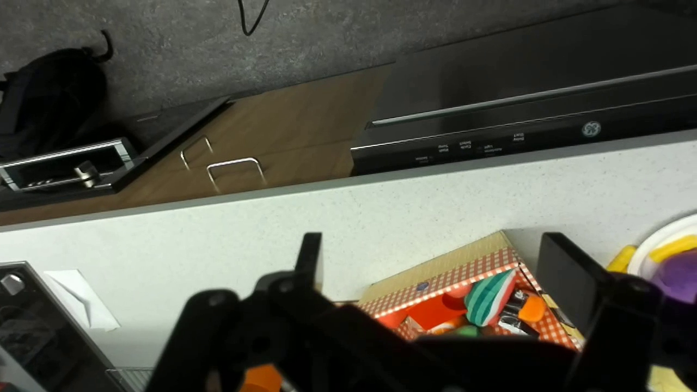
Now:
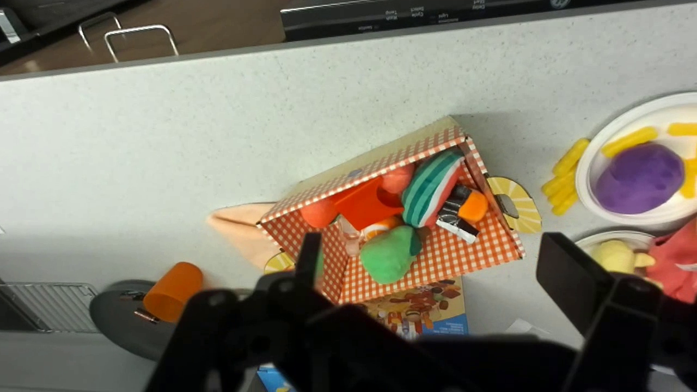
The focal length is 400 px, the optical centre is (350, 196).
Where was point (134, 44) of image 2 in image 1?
[229, 170]
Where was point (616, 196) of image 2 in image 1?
hidden
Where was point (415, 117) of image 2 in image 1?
[471, 232]
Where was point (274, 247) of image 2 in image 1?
hidden
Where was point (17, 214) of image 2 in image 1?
[133, 312]
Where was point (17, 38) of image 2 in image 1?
[131, 163]
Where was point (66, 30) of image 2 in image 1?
[166, 149]
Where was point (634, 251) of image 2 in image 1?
out of view
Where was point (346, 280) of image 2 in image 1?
hidden
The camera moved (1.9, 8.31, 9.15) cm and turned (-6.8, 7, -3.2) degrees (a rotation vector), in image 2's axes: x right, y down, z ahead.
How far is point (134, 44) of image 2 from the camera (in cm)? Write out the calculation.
Match in image 1: (229, 170)
Lens distortion: small
With the camera's turn undone = (229, 170) rotated by (6.8, -7, 3.2) degrees = (174, 111)
Disparity in y = 111 − 44 = 67 px
Pixels from centre = 111 − 196 = -85 px
Depth = (focal length × move down − pixels from centre × move ahead) / disparity = (400 × 8.31 − (-85) × 9.15) / 67 = (3324 − (-777.75)) / 67 = 4101.75 / 67 = 61.2 cm
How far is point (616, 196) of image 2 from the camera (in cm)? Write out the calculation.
Match in image 1: hidden, so can't triangulate
Depth ≈ 44.0 cm
